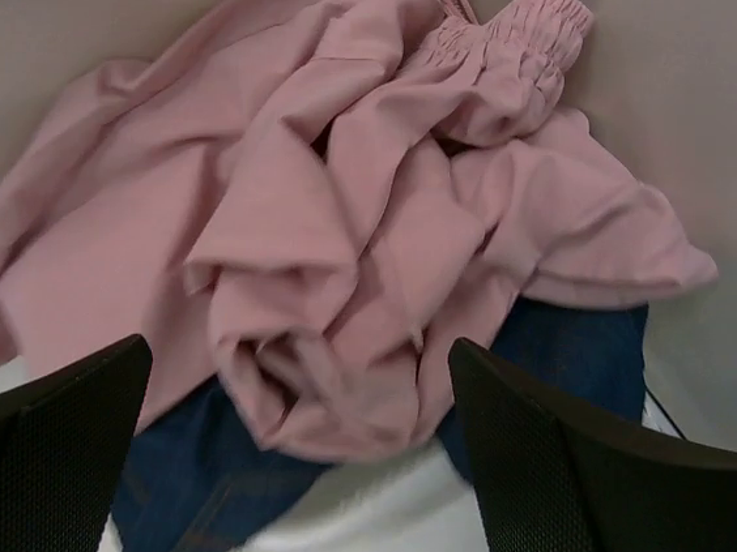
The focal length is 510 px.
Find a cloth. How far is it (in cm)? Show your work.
Pixel: (171, 209)
Opposite edges: (41, 374), (561, 92)
Span in pixels = √((561 − 41)² + (374 − 92)²) = 592 px
True span ≈ 34.7 cm
Distance = focal length × true span / span in pixels = 510 × 34.7 / 592 = 29.9 cm
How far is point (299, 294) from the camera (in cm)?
24.8
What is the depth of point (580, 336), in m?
0.287
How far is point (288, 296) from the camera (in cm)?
24.8
